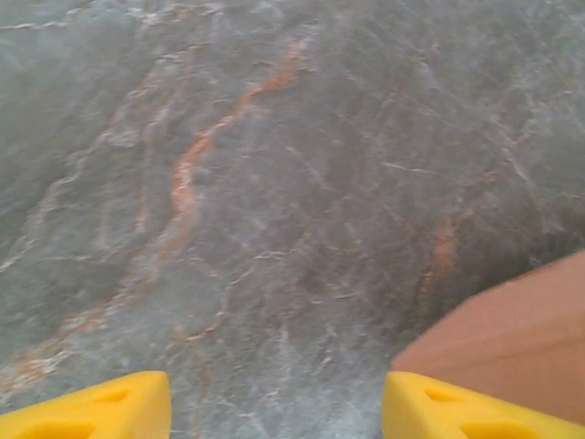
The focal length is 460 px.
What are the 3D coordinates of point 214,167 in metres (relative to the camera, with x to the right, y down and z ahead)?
(-0.029, -0.019, 0.169)

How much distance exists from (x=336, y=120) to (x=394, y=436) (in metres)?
0.133

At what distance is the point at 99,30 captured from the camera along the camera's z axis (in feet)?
0.527

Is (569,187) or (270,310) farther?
(569,187)

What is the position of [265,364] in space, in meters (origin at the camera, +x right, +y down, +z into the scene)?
(-0.010, 0.052, 0.165)

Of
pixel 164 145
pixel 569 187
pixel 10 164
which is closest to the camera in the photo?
pixel 10 164

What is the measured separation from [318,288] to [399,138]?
7.6 centimetres

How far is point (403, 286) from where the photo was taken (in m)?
0.192

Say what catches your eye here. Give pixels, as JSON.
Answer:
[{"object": "sheet", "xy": [558, 326]}]

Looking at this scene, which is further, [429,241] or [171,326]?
[429,241]

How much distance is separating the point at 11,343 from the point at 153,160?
0.073 m

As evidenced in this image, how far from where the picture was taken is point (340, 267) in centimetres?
18.2

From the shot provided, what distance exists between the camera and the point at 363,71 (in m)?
0.201

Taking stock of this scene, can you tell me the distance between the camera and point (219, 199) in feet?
0.550

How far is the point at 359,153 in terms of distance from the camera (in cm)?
19.4

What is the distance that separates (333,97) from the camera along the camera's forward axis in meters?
0.194

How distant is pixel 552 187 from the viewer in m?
0.234

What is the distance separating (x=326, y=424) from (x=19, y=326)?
0.110 m
